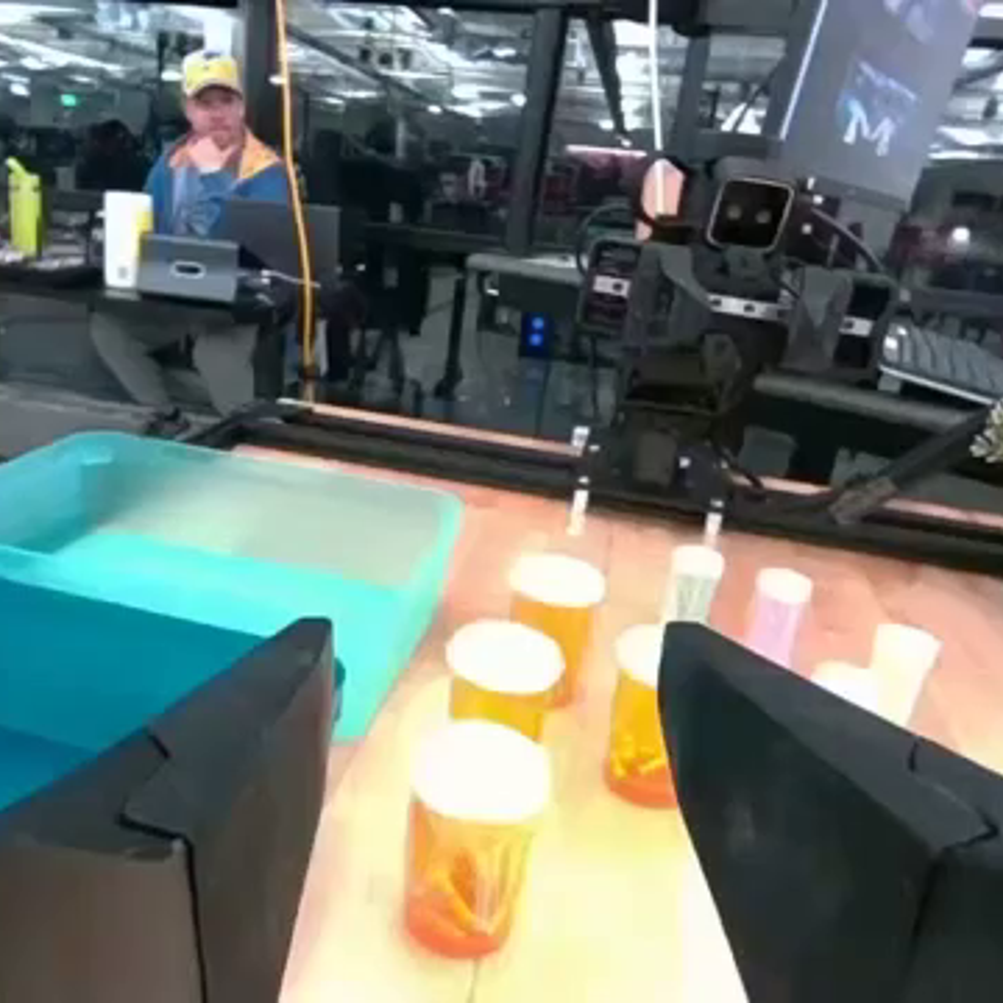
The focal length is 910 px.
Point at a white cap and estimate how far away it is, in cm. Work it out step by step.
Location: (505, 656)
Edges: (450, 644), (561, 671)
Size in pixels = √((561 - 450)² + (671 - 644)²) = 114 px
Actual size ≈ 4.9 cm
Depth = focal length × actual size / size in pixels = 910 × 4.9 / 114 = 39.1 cm
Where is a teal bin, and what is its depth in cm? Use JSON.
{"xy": [215, 539], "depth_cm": 58.9}
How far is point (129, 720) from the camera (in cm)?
38.5
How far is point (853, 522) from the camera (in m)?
0.73
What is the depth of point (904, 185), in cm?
132.9
